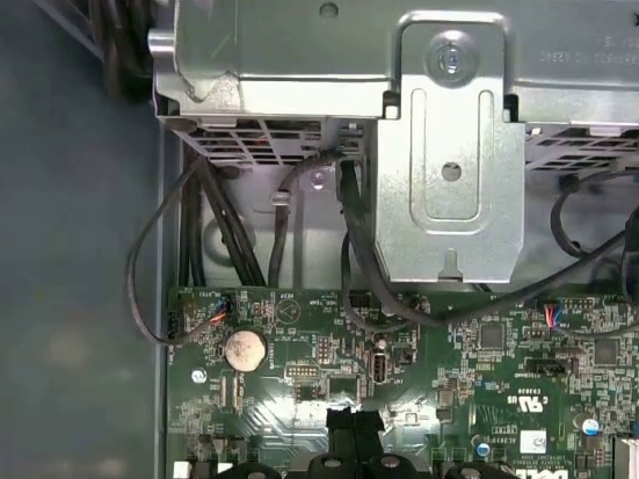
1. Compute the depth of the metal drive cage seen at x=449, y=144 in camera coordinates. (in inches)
about 5.8 inches
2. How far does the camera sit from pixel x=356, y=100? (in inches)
about 5.9 inches
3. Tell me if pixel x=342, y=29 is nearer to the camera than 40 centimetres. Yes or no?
yes
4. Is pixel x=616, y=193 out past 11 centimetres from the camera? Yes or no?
yes
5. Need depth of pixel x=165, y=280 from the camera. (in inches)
about 9.1 inches
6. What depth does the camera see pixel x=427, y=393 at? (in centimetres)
about 22.8 centimetres
